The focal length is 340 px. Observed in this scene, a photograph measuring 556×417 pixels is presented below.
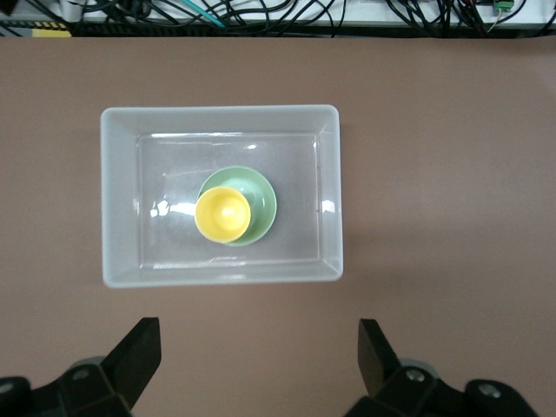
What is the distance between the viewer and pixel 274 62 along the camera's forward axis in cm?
55.4

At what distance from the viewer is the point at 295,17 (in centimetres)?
55.2

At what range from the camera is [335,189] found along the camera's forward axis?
46.6 cm

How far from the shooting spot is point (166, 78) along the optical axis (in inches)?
21.43

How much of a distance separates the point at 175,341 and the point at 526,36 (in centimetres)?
80.0

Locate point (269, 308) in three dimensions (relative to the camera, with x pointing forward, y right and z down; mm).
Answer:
(547, -18, 157)

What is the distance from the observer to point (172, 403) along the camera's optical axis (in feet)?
1.755

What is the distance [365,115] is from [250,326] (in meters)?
0.395

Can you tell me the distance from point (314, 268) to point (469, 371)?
0.322 m

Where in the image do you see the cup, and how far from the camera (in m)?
[223, 215], 0.481 m

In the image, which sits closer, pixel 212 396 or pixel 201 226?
pixel 201 226

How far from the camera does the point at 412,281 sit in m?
0.558

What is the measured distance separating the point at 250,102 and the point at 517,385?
2.138 ft

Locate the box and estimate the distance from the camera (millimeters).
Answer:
(217, 274), 497 millimeters

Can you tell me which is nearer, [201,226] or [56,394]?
[56,394]

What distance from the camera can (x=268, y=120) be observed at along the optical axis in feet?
1.626

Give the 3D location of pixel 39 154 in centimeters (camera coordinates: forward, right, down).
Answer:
(53.2, -38.4, -9.3)

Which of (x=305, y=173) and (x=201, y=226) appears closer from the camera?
(x=201, y=226)

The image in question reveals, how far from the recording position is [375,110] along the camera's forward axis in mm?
560
